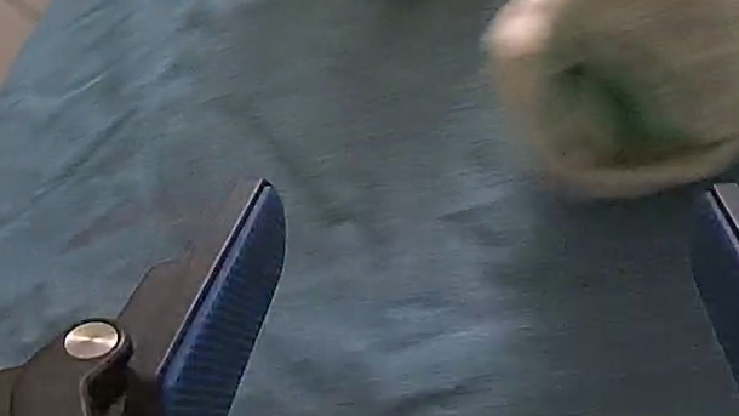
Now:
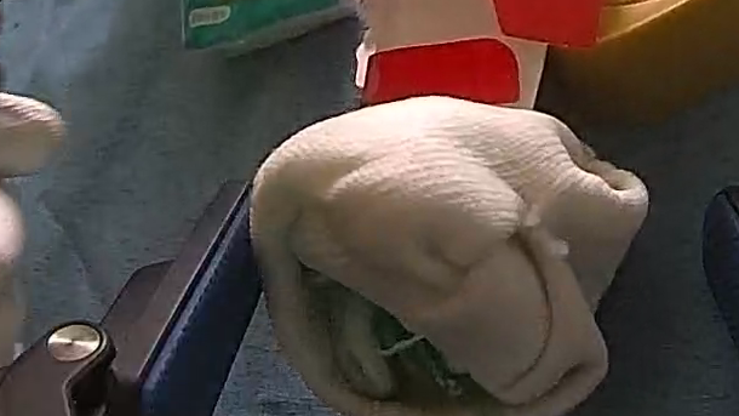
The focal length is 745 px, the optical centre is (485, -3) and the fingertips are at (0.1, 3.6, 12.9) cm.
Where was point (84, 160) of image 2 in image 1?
[255, 70]
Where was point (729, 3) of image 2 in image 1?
out of view
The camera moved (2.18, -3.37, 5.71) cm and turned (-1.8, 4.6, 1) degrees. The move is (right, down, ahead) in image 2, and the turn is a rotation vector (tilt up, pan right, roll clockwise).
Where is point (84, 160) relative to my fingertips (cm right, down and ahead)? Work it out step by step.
In image 1: (255, 70)
Lens distortion: too large to triangulate
Depth ≈ 22.1 cm
Right of the camera ≈ -13.5 cm
Down from the camera ≈ 5.5 cm
Offset = (right, down, depth) - fingertips = (-13.5, 5.5, 22.1) - (0.1, 3.6, 12.9) = (-13.6, 1.9, 9.2) cm
Would closing now pinch that exact spot? no
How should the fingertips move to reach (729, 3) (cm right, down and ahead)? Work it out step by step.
In image 1: out of view, so can't triangulate
Depth ≈ 12.2 cm
Right of the camera ≈ 4.2 cm
Down from the camera ≈ 0.1 cm
Offset = (right, down, depth) - fingertips = (4.2, 0.1, 12.2) - (0.1, 3.6, 12.9) = (4.1, -3.5, -0.7) cm
Would closing now pinch that exact spot? no
